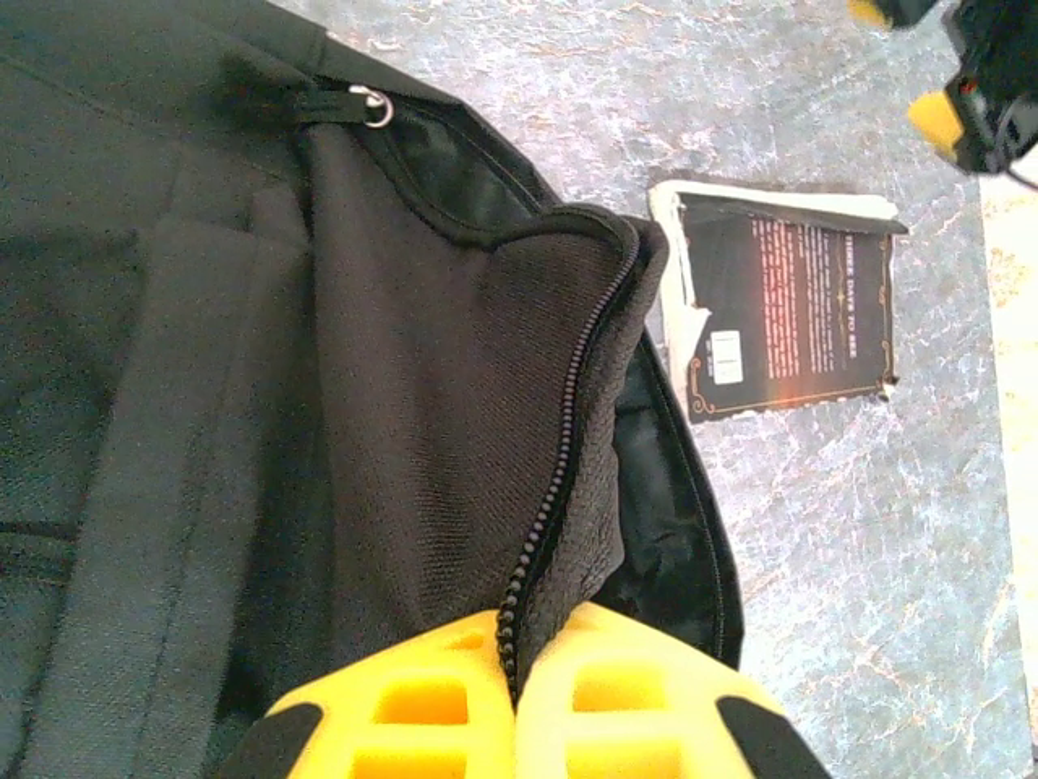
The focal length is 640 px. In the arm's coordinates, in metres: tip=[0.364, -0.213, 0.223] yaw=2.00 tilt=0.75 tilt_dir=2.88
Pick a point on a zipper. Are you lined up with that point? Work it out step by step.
Zipper: at (510, 612)
Spot straight below the gripper: (278, 516)
Offset right in the picture ~ -0.008 m, ignoring height (the point only appears right of the landing spot because of the viewpoint)
Offset up in the picture ~ 0.006 m, ignoring height (the point only appears below the landing spot because of the viewpoint)
Picture right, in the arm's axes = (cos(yaw), sin(yaw)) = (cos(2.00), sin(2.00)) = (-0.416, 0.909)
Picture up, in the arm's axes = (-sin(yaw), cos(yaw)) = (-0.909, -0.416)
Move = offset right * picture right + offset up * picture up = -0.008 * (-0.416, 0.909) + 0.006 * (-0.909, -0.416) = (-0.002, -0.010) m
Target = tip + move = (0.364, -0.213) + (-0.002, -0.010) = (0.362, -0.223) m
Length of the move = sqrt((-0.002)**2 + (-0.010)**2) = 0.010 m
Lined up (within 0.02 m)? 0.010 < 0.02, so yes
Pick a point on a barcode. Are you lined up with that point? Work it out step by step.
Barcode: at (725, 344)
Spot straight below the gripper: (278, 516)
Offset right in the picture ~ 0.256 m
Offset up in the picture ~ 0.091 m
Picture right, in the arm's axes = (cos(yaw), sin(yaw)) = (cos(2.00), sin(2.00)) = (-0.416, 0.909)
Picture up, in the arm's axes = (-sin(yaw), cos(yaw)) = (-0.909, -0.416)
Move = offset right * picture right + offset up * picture up = 0.256 * (-0.416, 0.909) + 0.091 * (-0.909, -0.416) = (-0.189, 0.195) m
Target = tip + move = (0.364, -0.213) + (-0.189, 0.195) = (0.175, -0.018) m
Length of the move = sqrt((-0.189)**2 + 0.195**2) = 0.272 m
Lined up (within 0.02 m)? 0.272 >= 0.02, so no
